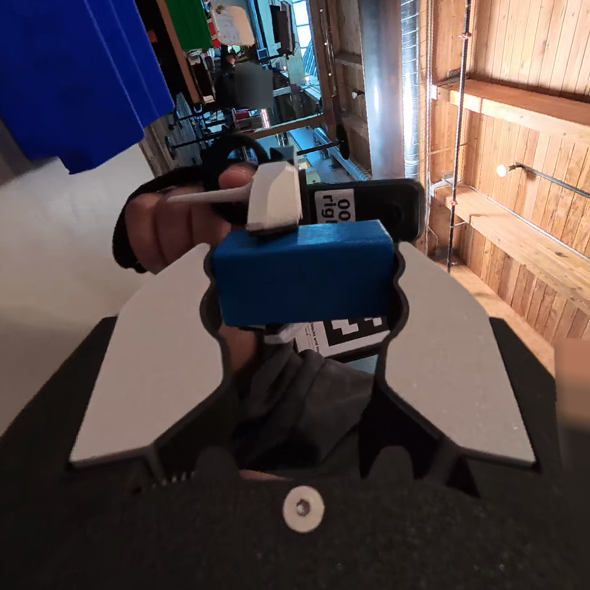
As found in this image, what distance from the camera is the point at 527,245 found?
10.777ft

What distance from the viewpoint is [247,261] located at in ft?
0.378

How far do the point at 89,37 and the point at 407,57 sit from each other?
3.979 meters

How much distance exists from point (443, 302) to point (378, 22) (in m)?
4.498

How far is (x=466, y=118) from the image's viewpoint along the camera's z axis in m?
3.832

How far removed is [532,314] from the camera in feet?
12.458

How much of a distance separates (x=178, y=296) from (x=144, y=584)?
0.211 ft

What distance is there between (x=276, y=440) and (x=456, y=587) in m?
0.411

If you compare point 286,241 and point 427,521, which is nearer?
point 427,521

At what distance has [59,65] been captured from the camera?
25.1 centimetres

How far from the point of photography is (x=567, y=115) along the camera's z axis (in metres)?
2.353

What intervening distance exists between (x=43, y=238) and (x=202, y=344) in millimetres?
284

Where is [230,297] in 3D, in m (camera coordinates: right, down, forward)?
(-0.022, 0.000, 0.122)

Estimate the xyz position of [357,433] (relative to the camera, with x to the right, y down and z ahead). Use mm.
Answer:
(77, 166, 429)

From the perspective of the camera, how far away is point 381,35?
349.0 centimetres

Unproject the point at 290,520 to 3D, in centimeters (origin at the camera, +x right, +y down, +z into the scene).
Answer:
(-0.1, 3.2, 5.2)

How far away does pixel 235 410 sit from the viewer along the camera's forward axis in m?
0.080

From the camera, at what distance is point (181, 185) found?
8.23 inches

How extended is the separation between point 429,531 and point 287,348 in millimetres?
437
